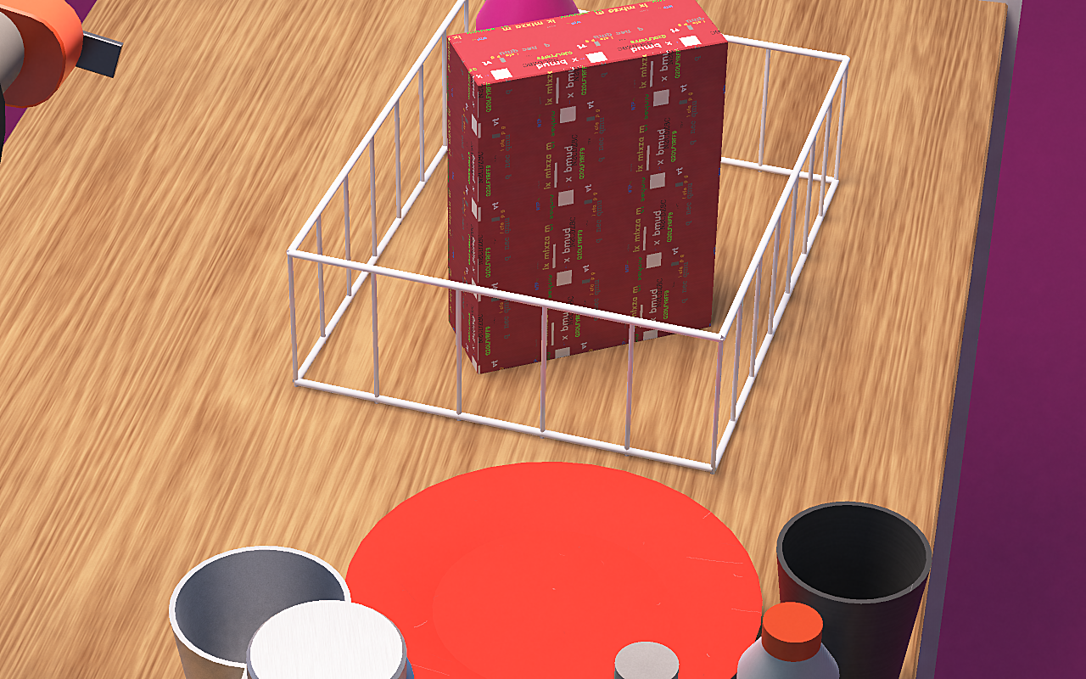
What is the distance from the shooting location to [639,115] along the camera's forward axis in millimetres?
1700

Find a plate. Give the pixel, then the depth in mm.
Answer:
[556, 575], 1619 mm

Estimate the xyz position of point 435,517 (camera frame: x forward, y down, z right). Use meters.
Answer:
(1.646, 0.102, -0.062)

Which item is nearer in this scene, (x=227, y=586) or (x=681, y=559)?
(x=227, y=586)

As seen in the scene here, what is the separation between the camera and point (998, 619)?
2898 mm

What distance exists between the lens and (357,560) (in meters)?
1.61

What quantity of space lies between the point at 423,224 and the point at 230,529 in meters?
0.33

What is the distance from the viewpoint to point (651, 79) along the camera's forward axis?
168.8cm

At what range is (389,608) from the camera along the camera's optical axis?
1.58 m

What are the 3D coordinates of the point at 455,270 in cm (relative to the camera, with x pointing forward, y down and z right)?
(177.7, -4.3, -5.4)

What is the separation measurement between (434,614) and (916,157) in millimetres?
572

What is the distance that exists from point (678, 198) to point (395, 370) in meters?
0.20

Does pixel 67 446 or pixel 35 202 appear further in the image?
pixel 35 202

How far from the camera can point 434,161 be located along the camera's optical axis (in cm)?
195.6

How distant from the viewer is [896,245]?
1.89 metres

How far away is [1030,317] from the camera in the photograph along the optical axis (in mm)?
3314

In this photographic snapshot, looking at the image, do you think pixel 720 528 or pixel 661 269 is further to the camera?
pixel 661 269

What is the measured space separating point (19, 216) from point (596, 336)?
0.41m
